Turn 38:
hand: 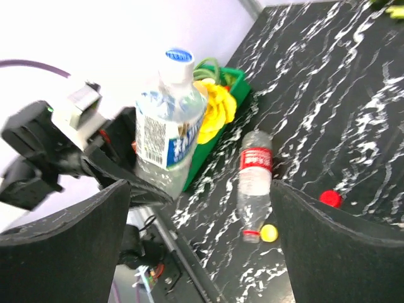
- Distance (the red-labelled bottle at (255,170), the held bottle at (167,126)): 11.6 in
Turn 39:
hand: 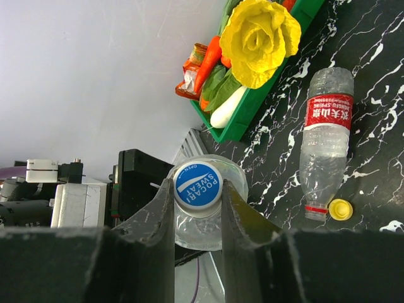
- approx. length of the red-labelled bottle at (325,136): 8.9 in
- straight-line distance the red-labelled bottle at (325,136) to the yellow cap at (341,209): 4.4 in
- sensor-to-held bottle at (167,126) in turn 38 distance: 9.3 in
